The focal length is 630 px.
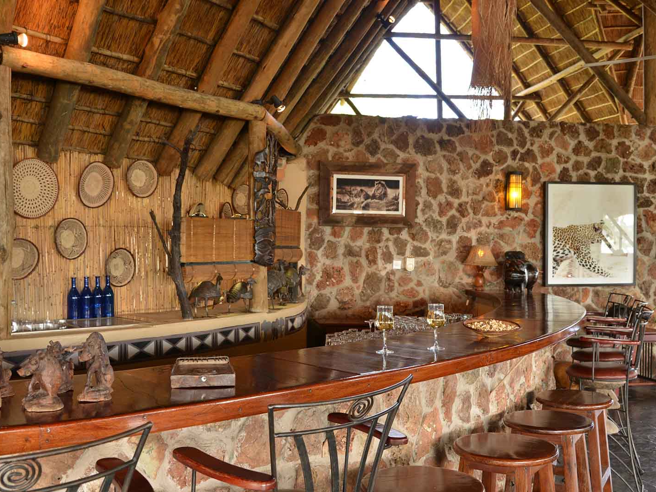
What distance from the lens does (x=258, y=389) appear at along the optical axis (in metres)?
2.03

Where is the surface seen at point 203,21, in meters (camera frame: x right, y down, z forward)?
(-0.98, -1.77, 4.96)

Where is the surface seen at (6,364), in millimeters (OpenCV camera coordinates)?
(-1960, 723, 3864)

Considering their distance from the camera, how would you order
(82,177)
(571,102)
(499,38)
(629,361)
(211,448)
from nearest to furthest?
(211,448), (499,38), (629,361), (82,177), (571,102)

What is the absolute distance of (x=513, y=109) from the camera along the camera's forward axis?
1260cm

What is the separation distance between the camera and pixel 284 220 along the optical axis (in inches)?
247

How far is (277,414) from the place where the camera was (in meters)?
2.40

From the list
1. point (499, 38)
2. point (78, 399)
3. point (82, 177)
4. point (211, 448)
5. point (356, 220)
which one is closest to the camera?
point (78, 399)

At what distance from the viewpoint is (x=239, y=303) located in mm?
6254

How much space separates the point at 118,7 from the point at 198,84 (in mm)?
1034

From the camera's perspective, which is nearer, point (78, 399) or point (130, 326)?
point (78, 399)

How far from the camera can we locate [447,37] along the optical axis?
31.6ft

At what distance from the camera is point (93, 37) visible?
4181 millimetres

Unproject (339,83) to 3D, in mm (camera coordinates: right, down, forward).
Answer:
(147, -2028, 7835)

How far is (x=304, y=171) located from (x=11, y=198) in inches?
156

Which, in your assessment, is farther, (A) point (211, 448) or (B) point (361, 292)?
(B) point (361, 292)

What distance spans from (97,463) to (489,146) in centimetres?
679

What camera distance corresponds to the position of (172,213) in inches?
251

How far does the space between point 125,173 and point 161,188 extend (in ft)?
1.35

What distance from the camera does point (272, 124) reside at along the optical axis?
19.5ft

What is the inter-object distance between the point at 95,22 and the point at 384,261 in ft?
14.7

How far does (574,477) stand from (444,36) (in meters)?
7.94

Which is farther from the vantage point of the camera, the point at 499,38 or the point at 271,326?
the point at 271,326
